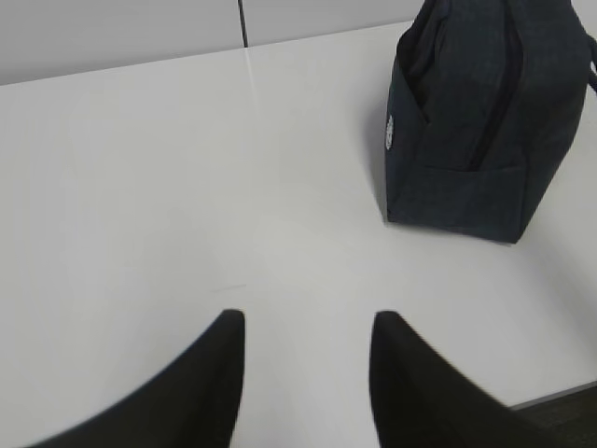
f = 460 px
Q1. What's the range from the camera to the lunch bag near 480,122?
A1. 14.3 in

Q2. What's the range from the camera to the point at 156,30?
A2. 25.7 in

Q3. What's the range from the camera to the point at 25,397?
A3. 14.7 in

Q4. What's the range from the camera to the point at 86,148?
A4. 22.7 in

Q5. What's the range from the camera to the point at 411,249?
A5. 17.9 in

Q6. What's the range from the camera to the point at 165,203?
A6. 20.0 in

